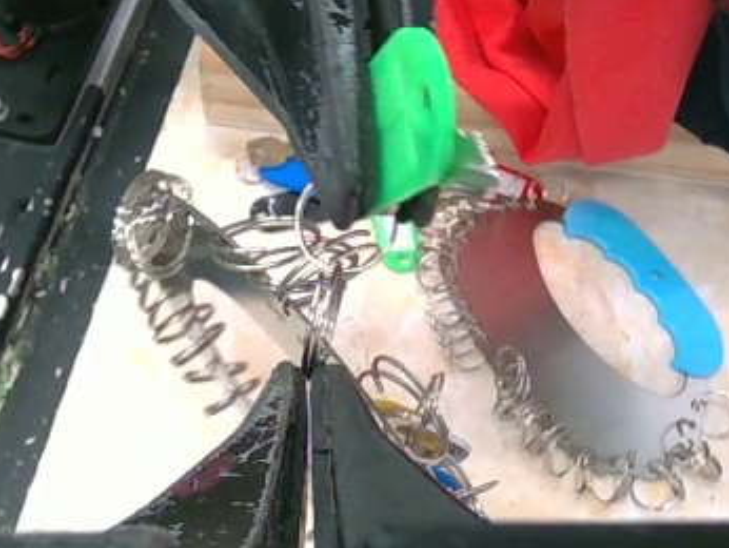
(1) Tell me how far into the scene the spot at [74, 509] sits, measured from the camera. Round it.
Solution: 0.36 metres or so.
(2) Tell me how far into the scene the blue plastic tag located at [647, 283] sits, measured from the camera. Round it.
Solution: About 0.45 metres from the camera.
(3) Is the camera more than 0.06 metres away from the spot at [435, 175]? (yes/no)
Solution: Yes.
(4) For this image, determine the depth of the bright green plastic key tag located at [411, 123]. Round it.
Solution: Roughly 0.12 metres from the viewpoint.
(5) Where along the depth axis is the spot at [658, 441], counting from the camera? Round it.
Solution: Maybe 0.41 metres.
(6) What is the distance between the camera and the spot at [723, 53]? Round it.
Solution: 0.33 metres from the camera.
(7) how far away is the spot at [698, 397] from the camera in this shot
Round it.
Solution: 0.42 metres or so.
(8) Of the spot at [668, 325] and the spot at [361, 17], is the latter farther from the camera? (yes/no)
Solution: No.
